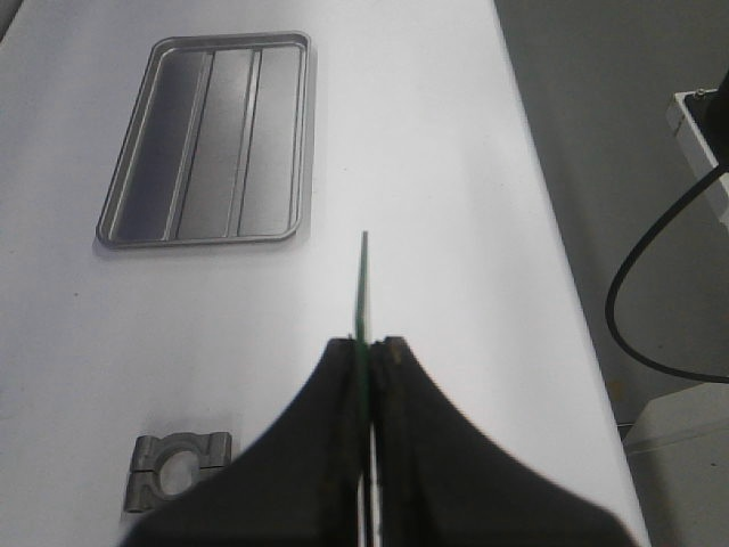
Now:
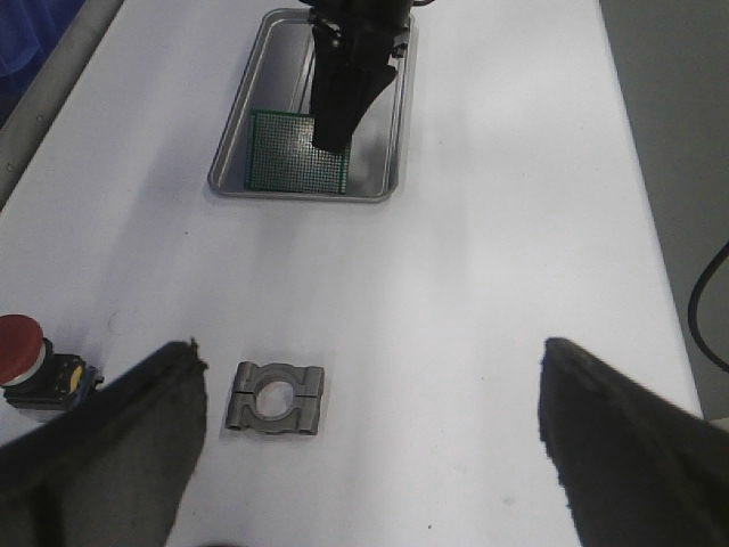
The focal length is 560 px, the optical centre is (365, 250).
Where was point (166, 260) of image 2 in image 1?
[55, 328]
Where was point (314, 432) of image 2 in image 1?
hidden
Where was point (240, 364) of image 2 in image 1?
[138, 439]
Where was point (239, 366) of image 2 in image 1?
[137, 441]
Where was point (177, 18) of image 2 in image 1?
[59, 56]
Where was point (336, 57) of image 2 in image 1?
moved
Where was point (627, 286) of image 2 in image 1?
[537, 305]
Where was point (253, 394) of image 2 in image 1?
[153, 472]
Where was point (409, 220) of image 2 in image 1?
[316, 256]
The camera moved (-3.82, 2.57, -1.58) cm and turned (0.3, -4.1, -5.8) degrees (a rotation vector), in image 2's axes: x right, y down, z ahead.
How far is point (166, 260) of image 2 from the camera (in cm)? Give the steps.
Same point in image 1: (55, 328)
Lens distortion: small
Corrected for the turn = (55, 328) rotated by (-0.3, 4.1, 5.8) degrees = (99, 299)
Parallax in x = 99 − 166 = -67 px
Pixels from centre = 99 − 365 = -266 px
Depth = (focal length × move right − pixels from centre × move ahead) / parallax = (560 × (-3.82) − (-266) × (-1.58)) / (-67) = (-2139.2 − 420.28) / (-67) = -2559.48 / (-67) = 38.2 cm
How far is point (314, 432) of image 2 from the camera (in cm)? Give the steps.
Same point in image 1: hidden, so can't triangulate
Estimated depth ≈ 31.7 cm
